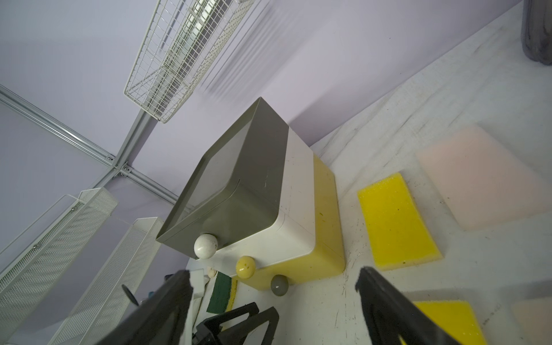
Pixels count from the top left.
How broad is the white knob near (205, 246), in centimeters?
2.7 centimeters

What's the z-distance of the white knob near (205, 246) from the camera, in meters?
0.228 meters

